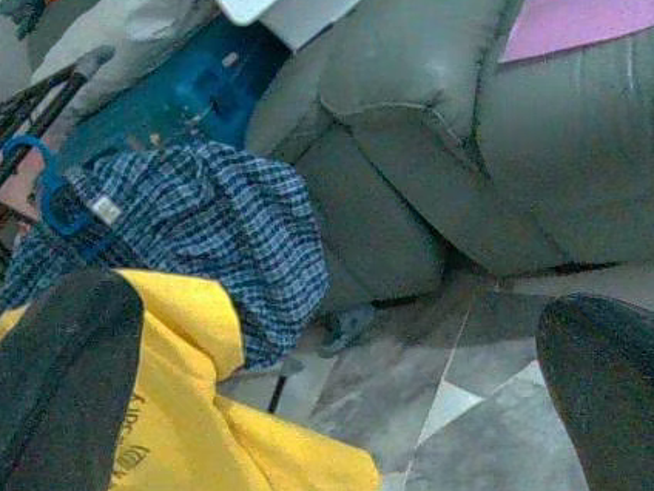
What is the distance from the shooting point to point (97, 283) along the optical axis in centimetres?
9.0

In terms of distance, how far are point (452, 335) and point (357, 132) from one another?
1.459 feet

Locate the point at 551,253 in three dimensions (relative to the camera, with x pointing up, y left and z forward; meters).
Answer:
(-0.015, -0.373, 1.053)

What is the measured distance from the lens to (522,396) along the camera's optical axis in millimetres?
1011

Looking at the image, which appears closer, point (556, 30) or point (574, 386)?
point (574, 386)

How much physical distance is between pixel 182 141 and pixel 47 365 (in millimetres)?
1091

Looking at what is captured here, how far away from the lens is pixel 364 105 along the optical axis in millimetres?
925

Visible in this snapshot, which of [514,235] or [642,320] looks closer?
[642,320]

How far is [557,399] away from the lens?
0.098 meters

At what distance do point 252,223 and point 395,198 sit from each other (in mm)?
367

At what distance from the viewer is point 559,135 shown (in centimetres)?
83.8

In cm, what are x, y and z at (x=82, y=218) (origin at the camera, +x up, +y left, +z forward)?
(3.4, 31.0, 77.7)

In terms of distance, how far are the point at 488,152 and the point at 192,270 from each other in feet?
1.462

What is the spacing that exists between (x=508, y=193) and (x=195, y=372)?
0.536 meters

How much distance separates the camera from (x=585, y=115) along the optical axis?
81.3 cm

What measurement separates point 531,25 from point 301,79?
0.357m

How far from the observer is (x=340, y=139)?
1009mm

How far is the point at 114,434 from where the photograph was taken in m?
0.088

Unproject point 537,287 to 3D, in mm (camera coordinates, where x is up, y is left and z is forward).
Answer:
(-77, -378, 1135)

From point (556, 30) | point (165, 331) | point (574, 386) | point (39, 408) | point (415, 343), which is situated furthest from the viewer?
point (415, 343)

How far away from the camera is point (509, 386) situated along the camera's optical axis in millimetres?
1035

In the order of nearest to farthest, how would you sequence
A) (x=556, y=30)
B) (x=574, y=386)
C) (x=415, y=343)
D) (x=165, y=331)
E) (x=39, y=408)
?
(x=39, y=408), (x=574, y=386), (x=165, y=331), (x=556, y=30), (x=415, y=343)
